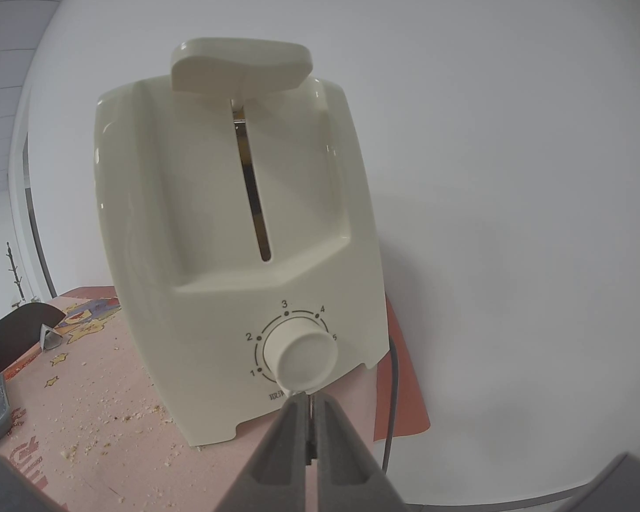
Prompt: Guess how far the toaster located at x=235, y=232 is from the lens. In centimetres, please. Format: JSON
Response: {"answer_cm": 8.0}

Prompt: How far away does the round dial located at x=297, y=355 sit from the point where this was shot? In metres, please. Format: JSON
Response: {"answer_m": 0.078}

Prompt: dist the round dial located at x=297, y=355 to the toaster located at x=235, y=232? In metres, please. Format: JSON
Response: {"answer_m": 0.050}

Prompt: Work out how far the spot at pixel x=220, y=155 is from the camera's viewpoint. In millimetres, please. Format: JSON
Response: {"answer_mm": 72}

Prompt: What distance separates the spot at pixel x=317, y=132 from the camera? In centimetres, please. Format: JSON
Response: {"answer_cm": 9.2}

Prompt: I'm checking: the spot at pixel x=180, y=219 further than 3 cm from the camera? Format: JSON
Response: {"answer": true}

